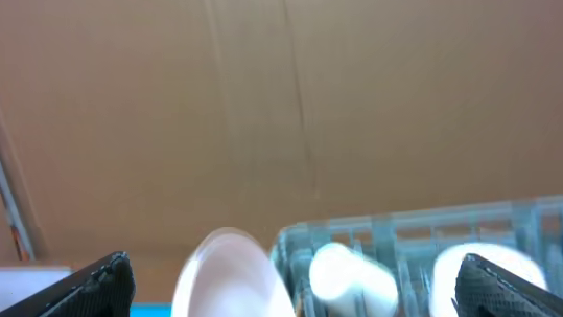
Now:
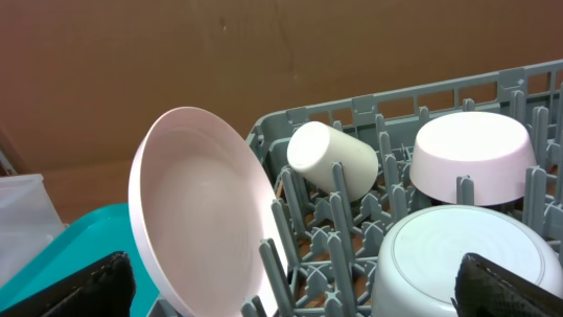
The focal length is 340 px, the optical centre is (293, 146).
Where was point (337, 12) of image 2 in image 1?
[360, 139]
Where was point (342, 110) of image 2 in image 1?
[362, 233]
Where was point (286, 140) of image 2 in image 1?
[307, 258]
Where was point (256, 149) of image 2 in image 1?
[279, 267]
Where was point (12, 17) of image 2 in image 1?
[73, 118]
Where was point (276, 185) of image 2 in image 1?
[294, 302]
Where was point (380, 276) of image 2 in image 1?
out of view
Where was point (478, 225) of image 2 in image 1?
out of view
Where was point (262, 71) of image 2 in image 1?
[287, 184]
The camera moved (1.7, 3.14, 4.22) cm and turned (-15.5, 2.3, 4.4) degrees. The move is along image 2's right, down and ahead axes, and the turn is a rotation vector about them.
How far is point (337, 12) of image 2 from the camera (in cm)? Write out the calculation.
Same point in image 1: (360, 139)
Lens distortion: small
Without the rotation = (360, 139) rotated by (15.5, -2.3, -4.4) degrees = (344, 40)
Parallax in y = 40 - 12 = 28 px
Pixels from centre = 40 - 146 = -106 px
Depth = (focal length * move down - pixels from centre * move ahead) / parallax = (340 * 3.14 - (-106) * 4.22) / 28 = (1067.6 - (-447.32)) / 28 = 1514.92 / 28 = 54.1 cm
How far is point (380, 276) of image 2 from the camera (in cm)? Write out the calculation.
Same point in image 1: out of view, so can't triangulate
Estimated depth ~ 20.4 cm
